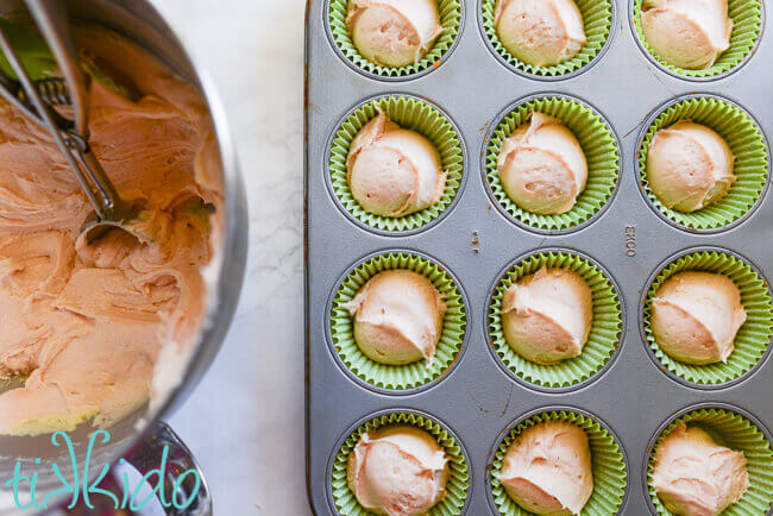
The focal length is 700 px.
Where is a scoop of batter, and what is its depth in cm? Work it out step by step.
Location: (394, 169)
Edge pixels: (354, 137), (433, 203)
Size in the image = √((433 − 354)² + (203 − 137)²) = 103 px
Real size ≈ 5.2 cm
Distance = focal length × real size / size in the image = 700 × 5.2 / 103 = 35.3 cm
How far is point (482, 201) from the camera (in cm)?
35.2
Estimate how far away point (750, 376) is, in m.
0.35
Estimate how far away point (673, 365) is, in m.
0.36
